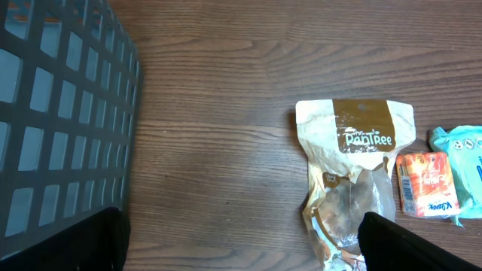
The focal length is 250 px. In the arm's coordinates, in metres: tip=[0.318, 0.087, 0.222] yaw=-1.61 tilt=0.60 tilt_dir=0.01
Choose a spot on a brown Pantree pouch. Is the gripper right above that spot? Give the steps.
Brown Pantree pouch: pixel (355, 132)
Going straight down, the gripper lands at: (246, 187)
Gap right in the image ≈ 0.124 m
Gap up in the image ≈ 0.065 m
Image right, in the arm's axes = (cos(yaw), sin(yaw)) = (cos(-1.61), sin(-1.61)) = (-0.039, -0.999)
Image up, in the arm's axes = (-sin(yaw), cos(yaw)) = (0.999, -0.039)
Move = gap right × image right + gap up × image up = 0.124 × (-0.039, -0.999) + 0.065 × (0.999, -0.039) = (0.060, -0.126) m
Goal = tip + move = (0.318, 0.087) + (0.060, -0.126) = (0.378, -0.039) m
Distance to move = √(0.060² + (-0.126)²) = 0.140 m
Lined up (within 0.02 m)? 0.140 ≥ 0.02, so no
